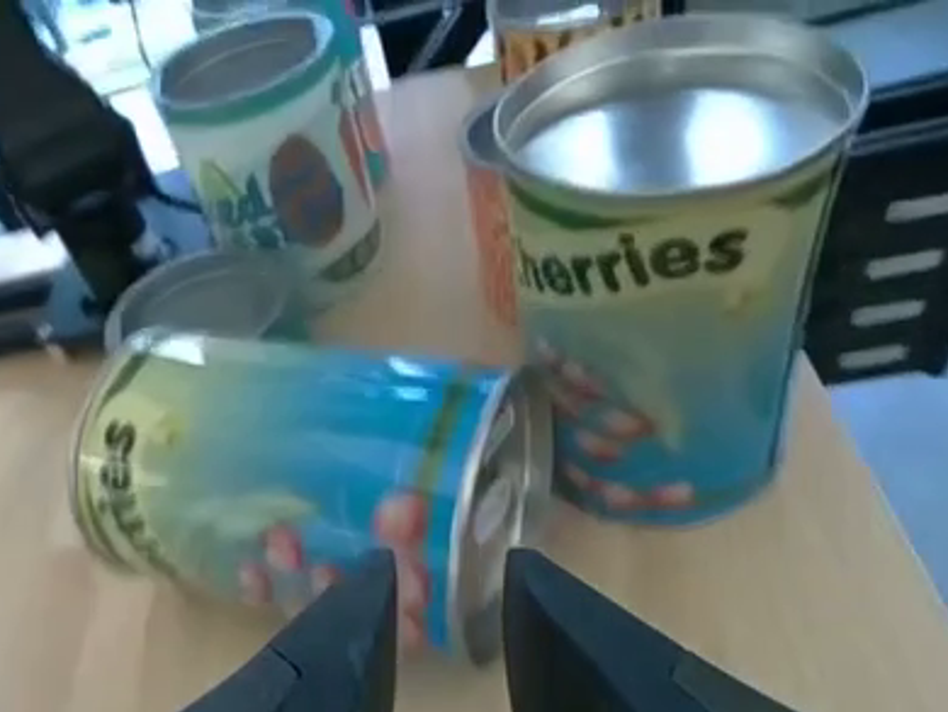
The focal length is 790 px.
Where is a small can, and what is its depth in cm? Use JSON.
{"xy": [280, 458], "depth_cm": 16.8}
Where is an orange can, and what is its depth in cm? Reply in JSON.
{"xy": [475, 132], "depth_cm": 24.8}
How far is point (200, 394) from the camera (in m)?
0.182
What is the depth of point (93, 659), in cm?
40.3
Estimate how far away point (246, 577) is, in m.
0.176
